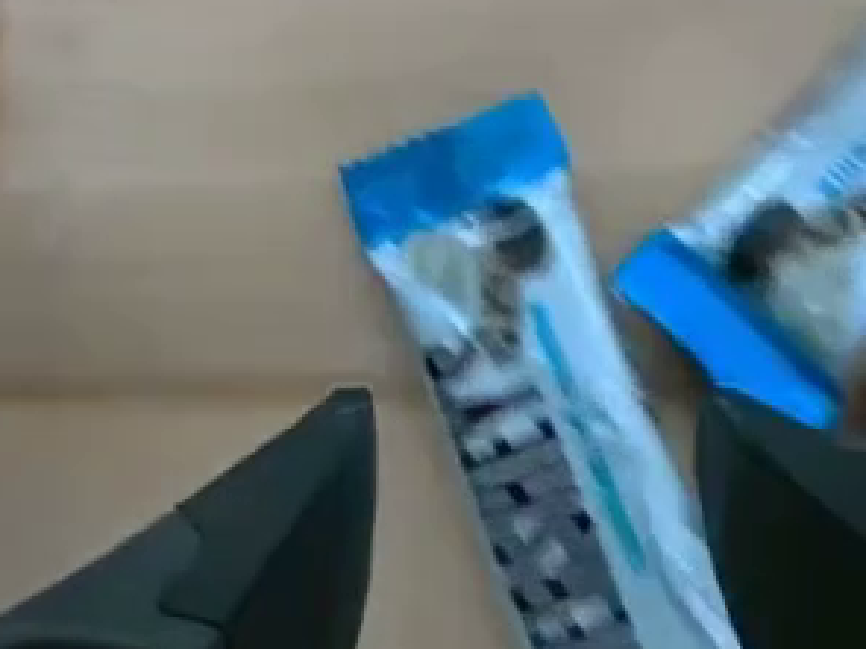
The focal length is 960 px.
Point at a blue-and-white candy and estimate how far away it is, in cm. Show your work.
Position in the image: (488, 283)
Endpoints: (468, 487), (653, 421)
Apparent span = √((653 − 468)² + (487 − 421)²) = 196 px
Actual span ≈ 2.6 cm
Distance = focal length × actual span / apparent span = 960 × 2.6 / 196 = 12.7 cm
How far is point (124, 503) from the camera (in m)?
0.142
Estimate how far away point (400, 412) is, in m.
0.139
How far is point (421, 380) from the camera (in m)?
0.139
